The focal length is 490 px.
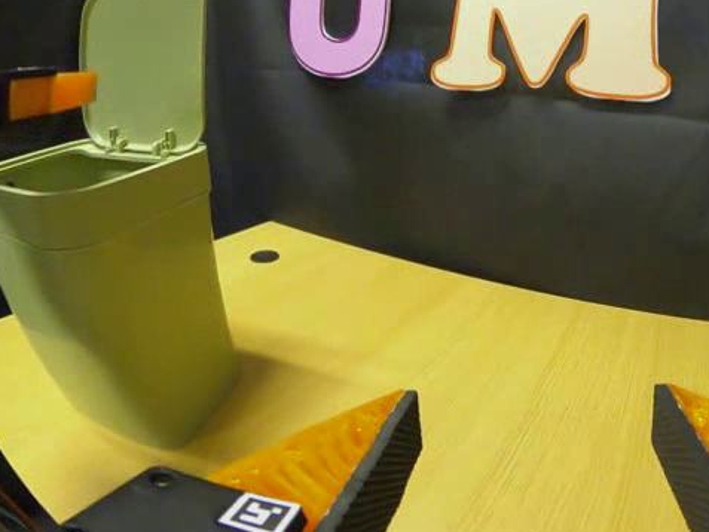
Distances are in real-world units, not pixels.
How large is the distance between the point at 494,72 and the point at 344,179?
360 mm

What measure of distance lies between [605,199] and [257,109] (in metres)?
0.707

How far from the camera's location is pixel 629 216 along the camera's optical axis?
610 mm

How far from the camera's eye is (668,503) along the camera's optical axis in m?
0.314

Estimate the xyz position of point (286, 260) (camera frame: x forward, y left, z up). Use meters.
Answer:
(0.882, 0.125, 0.010)

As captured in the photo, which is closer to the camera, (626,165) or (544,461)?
(544,461)

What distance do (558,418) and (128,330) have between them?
0.418 m

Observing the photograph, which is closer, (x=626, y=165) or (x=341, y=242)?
(x=626, y=165)

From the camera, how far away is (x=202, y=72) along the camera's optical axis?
0.426 metres

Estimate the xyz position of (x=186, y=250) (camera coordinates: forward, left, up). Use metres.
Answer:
(0.432, 0.158, 0.012)

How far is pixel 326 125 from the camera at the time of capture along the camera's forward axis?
2.851ft

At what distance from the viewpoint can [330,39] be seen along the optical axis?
789mm

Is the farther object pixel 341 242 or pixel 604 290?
pixel 341 242

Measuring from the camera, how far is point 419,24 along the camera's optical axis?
2.252ft

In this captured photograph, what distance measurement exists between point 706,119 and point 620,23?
0.639 ft

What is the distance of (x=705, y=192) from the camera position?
0.529 meters

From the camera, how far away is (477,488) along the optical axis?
380mm

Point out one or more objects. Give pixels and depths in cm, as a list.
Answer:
- wooden desktop [541,440]: 42.7 cm
